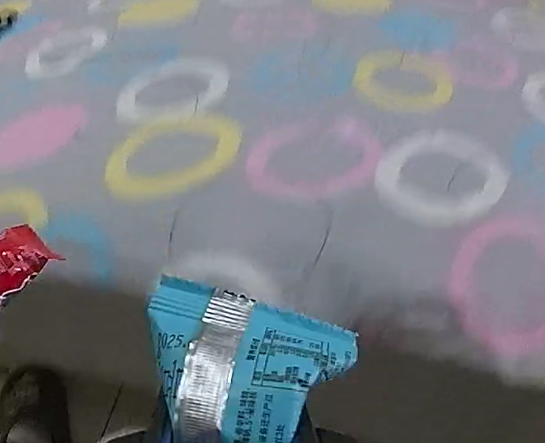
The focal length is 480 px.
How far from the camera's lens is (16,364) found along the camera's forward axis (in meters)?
0.735

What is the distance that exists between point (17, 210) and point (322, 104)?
281mm

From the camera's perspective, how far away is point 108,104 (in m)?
0.453

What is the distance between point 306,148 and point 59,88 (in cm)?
29.5

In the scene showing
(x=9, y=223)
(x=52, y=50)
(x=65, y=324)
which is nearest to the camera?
(x=9, y=223)

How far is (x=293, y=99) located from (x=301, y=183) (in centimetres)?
11.8

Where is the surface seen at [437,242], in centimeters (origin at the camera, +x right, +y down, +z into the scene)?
(11.3, 1.2, 31.7)

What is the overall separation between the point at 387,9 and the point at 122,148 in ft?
1.341

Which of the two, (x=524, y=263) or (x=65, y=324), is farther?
(x=65, y=324)

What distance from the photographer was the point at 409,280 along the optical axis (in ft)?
0.987

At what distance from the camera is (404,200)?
13.50 inches

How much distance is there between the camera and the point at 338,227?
0.329m

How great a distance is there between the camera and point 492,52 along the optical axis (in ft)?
1.708

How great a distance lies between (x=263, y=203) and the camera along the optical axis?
346mm

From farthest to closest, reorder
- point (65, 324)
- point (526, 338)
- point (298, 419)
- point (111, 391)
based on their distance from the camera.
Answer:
point (111, 391) > point (65, 324) > point (526, 338) > point (298, 419)

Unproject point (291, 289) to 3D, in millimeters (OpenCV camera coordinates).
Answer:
(13, 44, 310)

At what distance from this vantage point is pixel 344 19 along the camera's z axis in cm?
56.8

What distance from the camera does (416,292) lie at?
0.974 ft

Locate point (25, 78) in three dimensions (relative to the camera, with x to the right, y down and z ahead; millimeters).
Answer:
(-296, -185, 520)

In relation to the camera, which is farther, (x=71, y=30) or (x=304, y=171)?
(x=71, y=30)

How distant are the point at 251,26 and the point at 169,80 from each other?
5.84 inches

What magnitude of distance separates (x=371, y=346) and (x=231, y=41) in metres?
0.382

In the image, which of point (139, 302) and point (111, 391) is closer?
point (139, 302)
